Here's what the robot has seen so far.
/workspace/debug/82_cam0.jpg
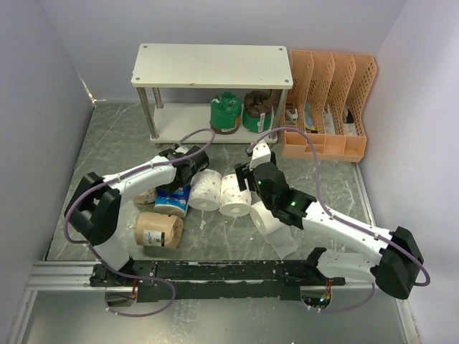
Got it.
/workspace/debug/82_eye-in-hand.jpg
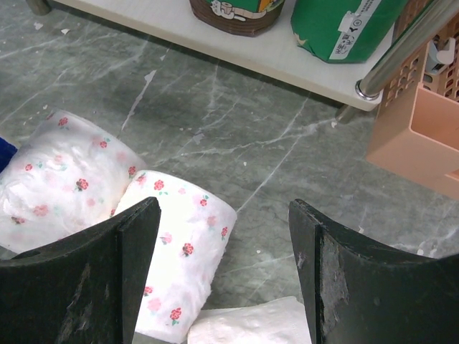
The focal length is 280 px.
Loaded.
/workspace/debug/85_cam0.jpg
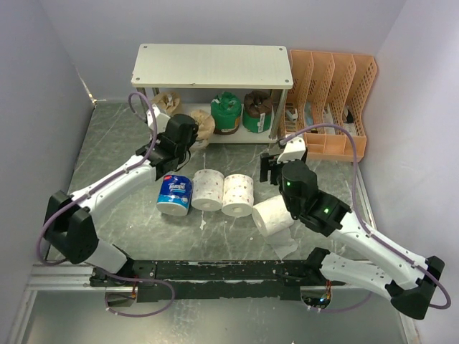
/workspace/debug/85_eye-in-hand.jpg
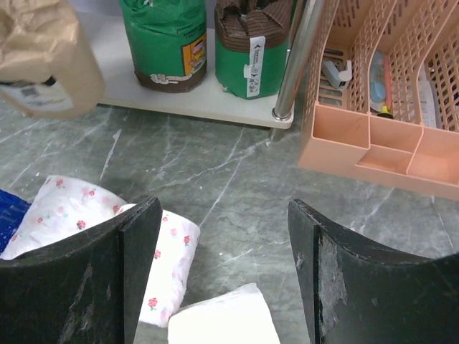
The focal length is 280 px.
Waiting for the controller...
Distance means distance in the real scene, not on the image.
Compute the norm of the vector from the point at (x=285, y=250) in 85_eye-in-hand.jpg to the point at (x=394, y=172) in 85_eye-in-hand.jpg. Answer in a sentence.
The point at (x=285, y=250) in 85_eye-in-hand.jpg and the point at (x=394, y=172) in 85_eye-in-hand.jpg sit about 22.4 centimeters from each other.
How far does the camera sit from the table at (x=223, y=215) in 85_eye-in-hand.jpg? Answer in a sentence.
Seen from the camera, the table at (x=223, y=215) in 85_eye-in-hand.jpg lies at a depth of 43.0 centimeters.
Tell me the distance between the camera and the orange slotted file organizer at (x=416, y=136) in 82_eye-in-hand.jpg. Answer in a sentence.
The distance between the camera and the orange slotted file organizer at (x=416, y=136) in 82_eye-in-hand.jpg comes out to 29.9 centimeters.
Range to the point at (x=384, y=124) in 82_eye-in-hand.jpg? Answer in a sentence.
By my estimate, the point at (x=384, y=124) in 82_eye-in-hand.jpg is 36.4 centimeters from the camera.
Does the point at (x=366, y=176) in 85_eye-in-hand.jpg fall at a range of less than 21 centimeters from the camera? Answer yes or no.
no
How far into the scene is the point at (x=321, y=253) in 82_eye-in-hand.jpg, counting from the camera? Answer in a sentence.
Relative to the camera, the point at (x=321, y=253) in 82_eye-in-hand.jpg sits at a depth of 10.1 centimeters.
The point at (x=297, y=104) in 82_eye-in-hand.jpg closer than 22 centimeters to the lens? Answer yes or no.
no
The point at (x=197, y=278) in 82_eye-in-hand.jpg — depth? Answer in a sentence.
The distance between the lens and the point at (x=197, y=278) in 82_eye-in-hand.jpg is 21.6 centimeters.
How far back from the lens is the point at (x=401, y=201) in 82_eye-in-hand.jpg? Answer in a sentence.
In camera coordinates, the point at (x=401, y=201) in 82_eye-in-hand.jpg has a depth of 36.4 centimeters.
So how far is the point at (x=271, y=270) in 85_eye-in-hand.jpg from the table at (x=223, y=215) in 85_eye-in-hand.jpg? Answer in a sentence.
The real-world distance between the point at (x=271, y=270) in 85_eye-in-hand.jpg and the table at (x=223, y=215) in 85_eye-in-hand.jpg is approximately 10.5 centimeters.
